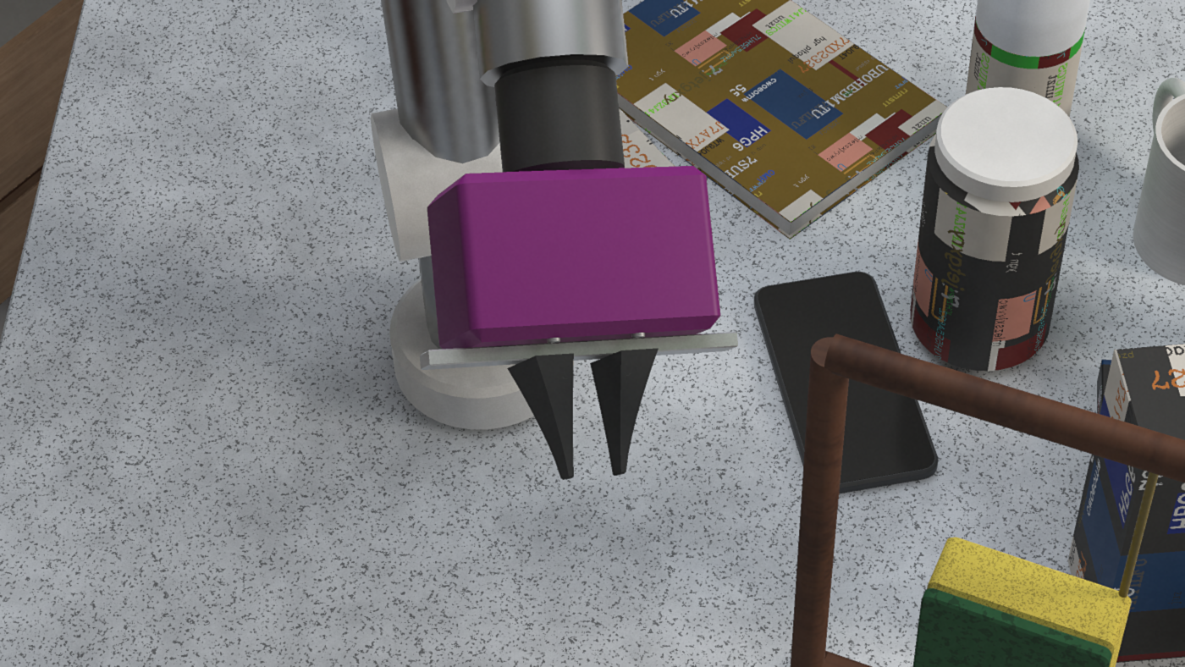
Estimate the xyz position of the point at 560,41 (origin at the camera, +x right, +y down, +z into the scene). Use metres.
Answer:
(-0.012, -0.111, 0.896)

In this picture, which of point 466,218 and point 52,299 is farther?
point 52,299

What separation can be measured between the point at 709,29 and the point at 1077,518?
1.394 ft

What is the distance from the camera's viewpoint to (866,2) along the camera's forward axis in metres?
1.482

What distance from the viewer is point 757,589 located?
120.2 cm

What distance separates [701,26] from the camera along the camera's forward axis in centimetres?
145.0

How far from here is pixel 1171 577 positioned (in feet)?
3.649

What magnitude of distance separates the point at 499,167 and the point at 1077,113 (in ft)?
1.407

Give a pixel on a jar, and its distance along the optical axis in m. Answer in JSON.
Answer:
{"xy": [993, 228], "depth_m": 1.195}

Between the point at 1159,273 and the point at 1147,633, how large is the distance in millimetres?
260

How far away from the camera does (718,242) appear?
1356 millimetres

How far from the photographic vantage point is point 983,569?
2.978 ft

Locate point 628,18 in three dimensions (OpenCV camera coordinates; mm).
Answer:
(22, -195, 1457)

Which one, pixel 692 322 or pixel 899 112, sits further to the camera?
pixel 899 112

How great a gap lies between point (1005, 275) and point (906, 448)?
0.346 feet

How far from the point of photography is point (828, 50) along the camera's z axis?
143.3cm

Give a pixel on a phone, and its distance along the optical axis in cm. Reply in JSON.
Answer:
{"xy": [873, 414], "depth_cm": 126.2}

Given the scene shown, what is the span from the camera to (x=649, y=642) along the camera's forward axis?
1184 mm

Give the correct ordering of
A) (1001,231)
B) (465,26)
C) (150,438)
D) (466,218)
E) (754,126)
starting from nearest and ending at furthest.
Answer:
(466,218), (465,26), (1001,231), (150,438), (754,126)
